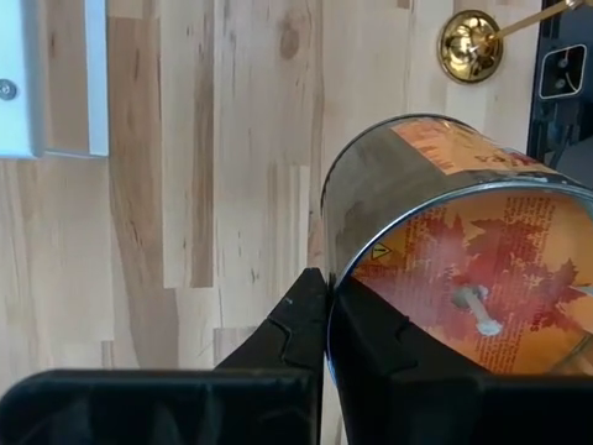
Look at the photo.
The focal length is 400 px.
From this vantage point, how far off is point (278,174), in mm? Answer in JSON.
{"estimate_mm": 364}

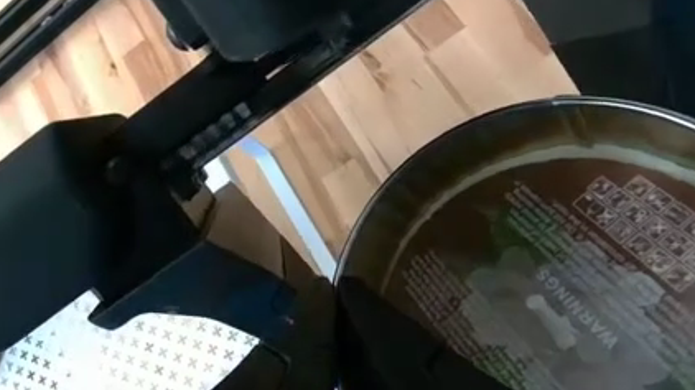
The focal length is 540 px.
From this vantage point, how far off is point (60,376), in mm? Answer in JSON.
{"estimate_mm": 331}

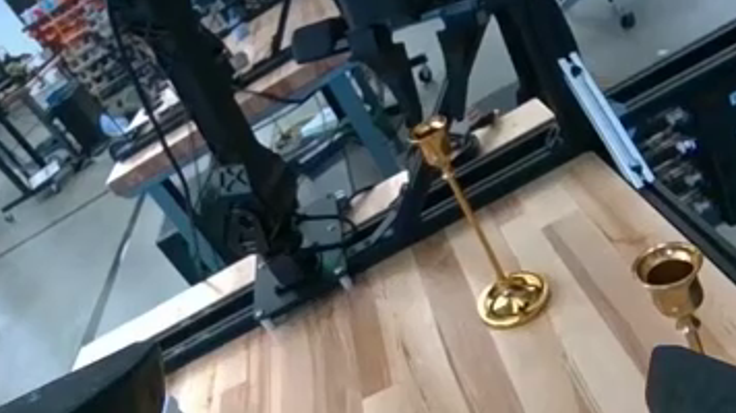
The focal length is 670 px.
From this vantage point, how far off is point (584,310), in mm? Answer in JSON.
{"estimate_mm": 561}

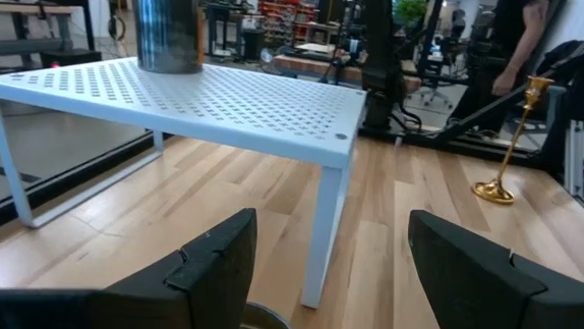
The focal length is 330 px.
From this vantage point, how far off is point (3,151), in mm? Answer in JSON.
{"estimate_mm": 319}

